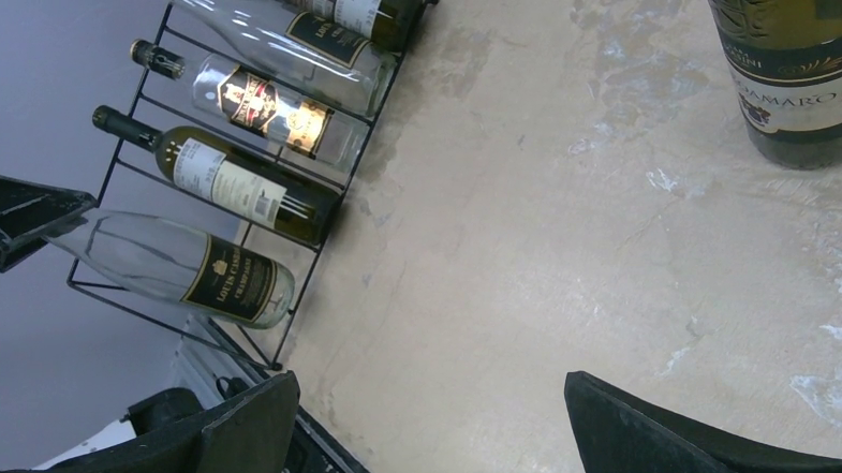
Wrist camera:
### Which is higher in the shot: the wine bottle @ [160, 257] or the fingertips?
the wine bottle @ [160, 257]

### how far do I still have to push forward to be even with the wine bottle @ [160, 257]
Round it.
26 cm

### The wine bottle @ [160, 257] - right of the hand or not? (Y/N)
N

